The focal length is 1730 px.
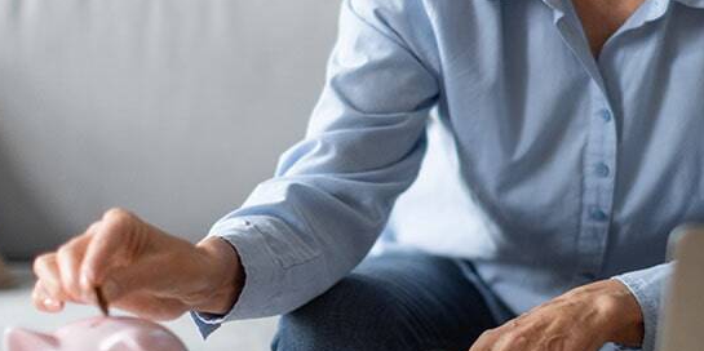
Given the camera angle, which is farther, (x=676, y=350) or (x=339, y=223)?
(x=339, y=223)

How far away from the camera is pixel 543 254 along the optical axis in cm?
178

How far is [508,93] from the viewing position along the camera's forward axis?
1733 mm

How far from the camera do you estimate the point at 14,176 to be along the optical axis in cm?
248

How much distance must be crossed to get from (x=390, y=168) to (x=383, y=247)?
300 mm

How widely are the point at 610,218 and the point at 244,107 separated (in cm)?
84

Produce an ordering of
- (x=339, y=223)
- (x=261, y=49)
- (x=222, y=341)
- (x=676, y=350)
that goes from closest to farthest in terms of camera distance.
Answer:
1. (x=676, y=350)
2. (x=339, y=223)
3. (x=222, y=341)
4. (x=261, y=49)

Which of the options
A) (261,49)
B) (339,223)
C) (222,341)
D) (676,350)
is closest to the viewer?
(676,350)

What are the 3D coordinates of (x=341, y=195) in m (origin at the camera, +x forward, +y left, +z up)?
(1.61, 0.01, -0.02)

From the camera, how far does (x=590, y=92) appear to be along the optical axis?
1.72m

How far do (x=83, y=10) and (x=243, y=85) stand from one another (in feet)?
0.86

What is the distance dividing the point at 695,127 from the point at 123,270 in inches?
26.7

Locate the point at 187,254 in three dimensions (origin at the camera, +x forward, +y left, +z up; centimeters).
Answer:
(137, 13, -6)

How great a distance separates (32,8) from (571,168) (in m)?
1.06

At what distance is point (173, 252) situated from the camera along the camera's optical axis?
4.40 feet

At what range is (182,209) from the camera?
8.10 feet

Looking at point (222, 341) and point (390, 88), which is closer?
point (390, 88)

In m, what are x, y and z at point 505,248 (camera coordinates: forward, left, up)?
(1.79, -0.16, -0.08)

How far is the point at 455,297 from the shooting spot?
1778mm

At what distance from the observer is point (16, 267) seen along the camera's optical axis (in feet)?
8.23

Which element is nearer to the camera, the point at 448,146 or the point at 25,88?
the point at 448,146

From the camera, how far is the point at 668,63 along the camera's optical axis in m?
1.72

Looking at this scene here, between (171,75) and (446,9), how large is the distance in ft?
2.82
